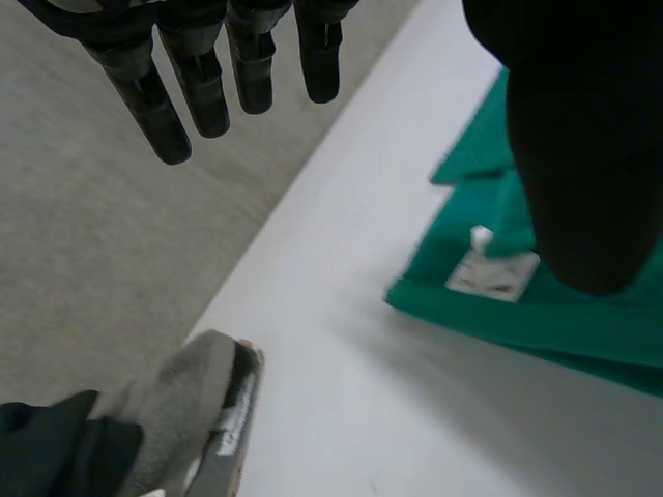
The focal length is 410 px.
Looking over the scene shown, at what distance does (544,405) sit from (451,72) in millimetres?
370

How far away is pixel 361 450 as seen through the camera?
224 mm

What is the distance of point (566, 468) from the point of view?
0.479 feet

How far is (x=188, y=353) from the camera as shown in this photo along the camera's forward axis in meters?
0.349

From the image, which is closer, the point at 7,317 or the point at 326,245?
the point at 326,245

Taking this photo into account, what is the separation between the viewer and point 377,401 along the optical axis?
236mm

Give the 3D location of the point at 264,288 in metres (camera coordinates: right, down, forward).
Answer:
(-0.082, 0.044, 0.493)

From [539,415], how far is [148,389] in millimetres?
308

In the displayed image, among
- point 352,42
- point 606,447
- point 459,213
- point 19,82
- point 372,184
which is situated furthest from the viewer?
point 352,42

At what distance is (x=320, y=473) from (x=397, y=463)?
0.059 meters

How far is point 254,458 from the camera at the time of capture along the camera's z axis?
296 millimetres

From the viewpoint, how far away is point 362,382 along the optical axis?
0.839 feet

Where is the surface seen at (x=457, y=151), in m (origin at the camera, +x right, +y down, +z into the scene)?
(0.097, -0.078, 0.317)

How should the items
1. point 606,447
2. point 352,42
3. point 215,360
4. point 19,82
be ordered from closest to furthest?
point 606,447 → point 215,360 → point 19,82 → point 352,42

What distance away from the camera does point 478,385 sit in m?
0.192

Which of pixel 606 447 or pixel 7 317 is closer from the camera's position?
pixel 606 447

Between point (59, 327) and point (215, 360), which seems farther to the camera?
point (59, 327)

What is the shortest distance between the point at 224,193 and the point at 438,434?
0.558 metres

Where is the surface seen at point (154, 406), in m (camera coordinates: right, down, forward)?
(-0.143, 0.125, 0.326)

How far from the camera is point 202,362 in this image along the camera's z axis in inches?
13.37

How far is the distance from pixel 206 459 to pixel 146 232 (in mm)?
408

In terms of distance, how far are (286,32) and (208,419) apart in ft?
2.046

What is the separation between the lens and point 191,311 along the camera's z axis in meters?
0.663
